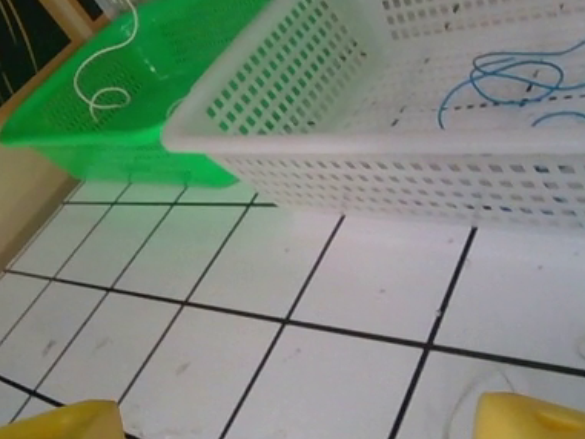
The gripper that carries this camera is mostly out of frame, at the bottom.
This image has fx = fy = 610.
Is the tiles at (254,338) beyond where the jaws end up after a 9.7 cm advance along their pointing direction?
A) Yes B) No
Answer: A
For alignment with the tiles at (254,338), would you move the gripper left or right?
A) right B) left
Answer: B
